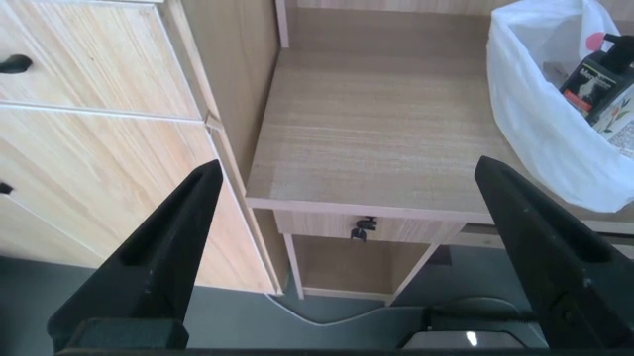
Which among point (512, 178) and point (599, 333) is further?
point (512, 178)

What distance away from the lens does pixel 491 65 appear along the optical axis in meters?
0.487

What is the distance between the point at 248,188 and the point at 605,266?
385 mm

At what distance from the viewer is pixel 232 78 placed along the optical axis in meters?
0.387

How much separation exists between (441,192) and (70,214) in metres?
0.650

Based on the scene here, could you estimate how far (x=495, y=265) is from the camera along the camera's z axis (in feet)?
3.561

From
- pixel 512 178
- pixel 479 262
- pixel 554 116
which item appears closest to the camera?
pixel 512 178

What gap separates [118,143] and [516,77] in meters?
0.505

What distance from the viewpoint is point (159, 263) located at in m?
0.082

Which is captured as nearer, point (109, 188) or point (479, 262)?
point (109, 188)

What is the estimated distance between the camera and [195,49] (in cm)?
29.0

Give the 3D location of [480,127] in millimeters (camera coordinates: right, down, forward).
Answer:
(244, -87, 490)

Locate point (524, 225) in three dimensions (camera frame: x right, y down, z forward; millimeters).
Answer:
(63, 12, 99)

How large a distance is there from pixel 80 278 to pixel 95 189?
82.8 cm

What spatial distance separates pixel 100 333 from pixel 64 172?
0.522 m

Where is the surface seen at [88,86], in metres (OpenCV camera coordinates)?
(-0.226, -0.097, 0.319)

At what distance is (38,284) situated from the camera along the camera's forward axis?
1.099m

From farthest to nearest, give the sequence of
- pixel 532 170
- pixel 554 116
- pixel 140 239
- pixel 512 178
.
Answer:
pixel 532 170
pixel 554 116
pixel 512 178
pixel 140 239

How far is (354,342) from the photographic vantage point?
0.966m

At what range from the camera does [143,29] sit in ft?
0.845

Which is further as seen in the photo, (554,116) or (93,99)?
(554,116)

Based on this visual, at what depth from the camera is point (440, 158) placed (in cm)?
45.4

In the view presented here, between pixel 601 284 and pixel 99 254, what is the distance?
0.966 m
